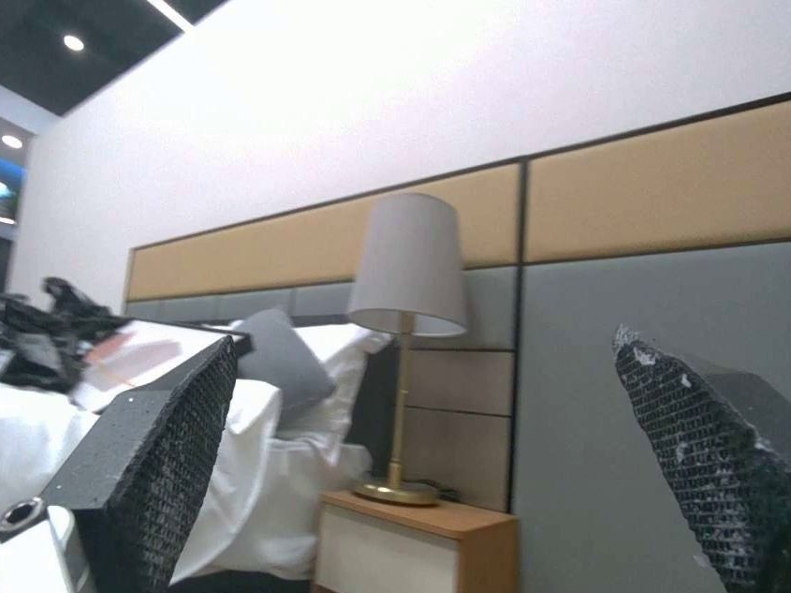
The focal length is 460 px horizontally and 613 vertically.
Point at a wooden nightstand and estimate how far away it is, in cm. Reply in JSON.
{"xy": [405, 572], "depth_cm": 88.0}
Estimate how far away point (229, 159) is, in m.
2.001
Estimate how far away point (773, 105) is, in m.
0.901
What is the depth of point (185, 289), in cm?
201.6
